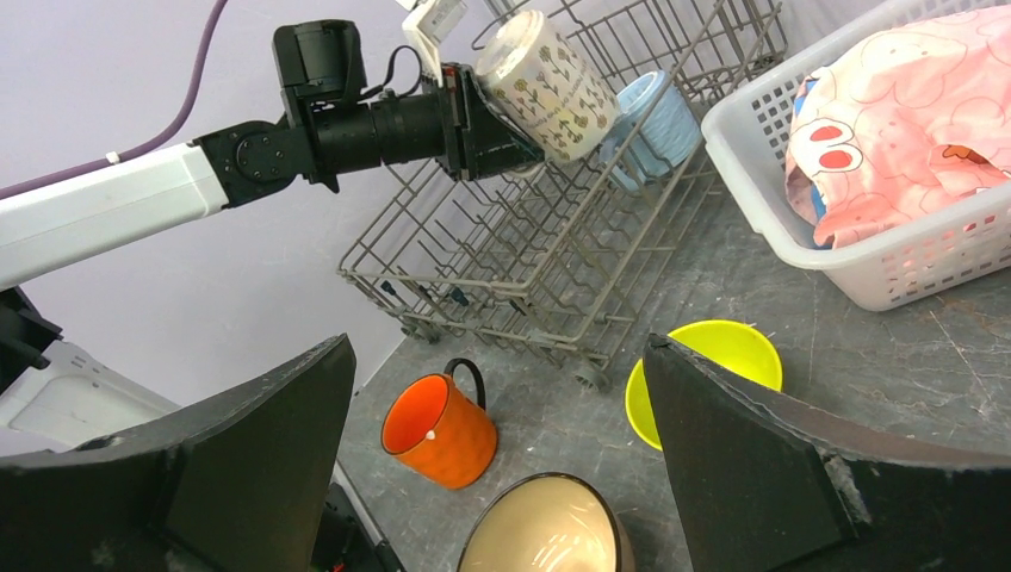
Query: The patterned mug near [549, 89]: which way does the thin white scratch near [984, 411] have to move to get there, right or left?
Result: left
Query: Does the orange mug near [440, 435] appear to the left or to the right of the thin white scratch in the frame?
Result: left
Query: Is the patterned mug near [549, 89] too wide for gripper fingers that max out at 2 inches?
Result: Yes
